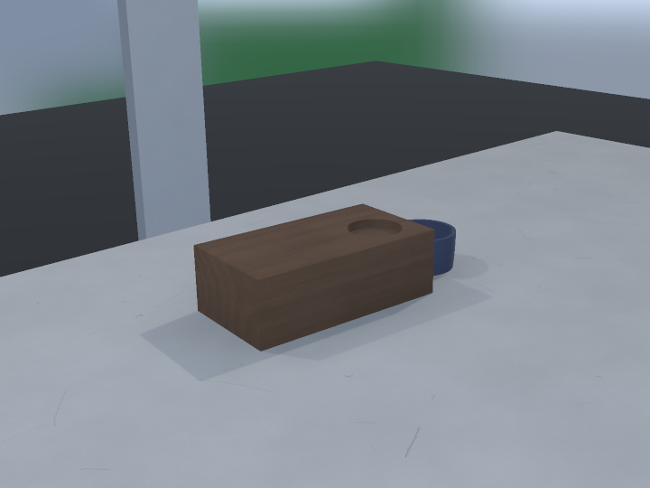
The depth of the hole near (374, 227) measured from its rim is 5mm.
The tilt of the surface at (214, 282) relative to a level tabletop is 90 degrees.
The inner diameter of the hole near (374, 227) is 29mm.
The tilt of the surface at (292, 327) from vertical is 0 degrees.
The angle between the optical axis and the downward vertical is 70 degrees.
